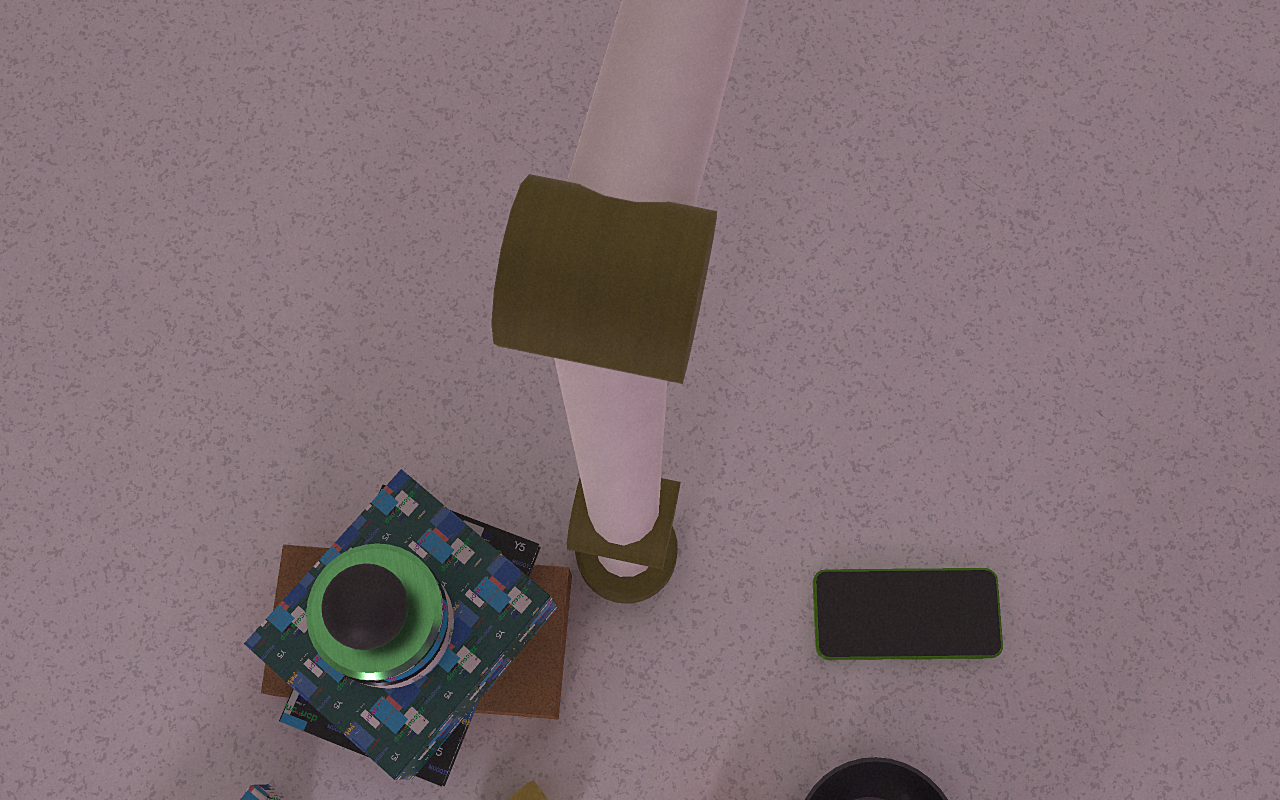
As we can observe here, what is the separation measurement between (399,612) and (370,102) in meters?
0.529

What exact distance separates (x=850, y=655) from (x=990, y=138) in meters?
0.456

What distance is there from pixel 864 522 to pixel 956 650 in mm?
119

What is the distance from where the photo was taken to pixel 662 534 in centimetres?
87.0

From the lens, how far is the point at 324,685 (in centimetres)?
90.2

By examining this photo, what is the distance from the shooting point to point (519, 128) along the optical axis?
3.800 feet

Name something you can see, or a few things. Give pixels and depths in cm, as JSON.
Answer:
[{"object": "ball", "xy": [365, 606], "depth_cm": 79.5}, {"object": "box", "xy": [470, 658], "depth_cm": 90.7}]

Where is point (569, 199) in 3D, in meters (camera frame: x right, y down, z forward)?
(-0.023, -0.065, 0.442)

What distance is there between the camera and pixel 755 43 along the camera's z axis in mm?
1179

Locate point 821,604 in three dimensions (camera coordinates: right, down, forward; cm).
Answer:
(13.9, 15.7, 104.4)

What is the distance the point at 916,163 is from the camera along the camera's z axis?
1149mm

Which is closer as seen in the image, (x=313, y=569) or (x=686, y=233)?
(x=686, y=233)

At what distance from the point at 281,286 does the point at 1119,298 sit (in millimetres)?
690

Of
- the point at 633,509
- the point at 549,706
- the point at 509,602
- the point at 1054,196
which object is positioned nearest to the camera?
the point at 633,509

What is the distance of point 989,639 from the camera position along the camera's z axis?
1036mm

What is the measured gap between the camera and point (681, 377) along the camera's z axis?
44.9 cm

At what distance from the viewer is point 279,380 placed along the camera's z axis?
110.0 centimetres

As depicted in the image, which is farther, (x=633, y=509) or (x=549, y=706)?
(x=549, y=706)
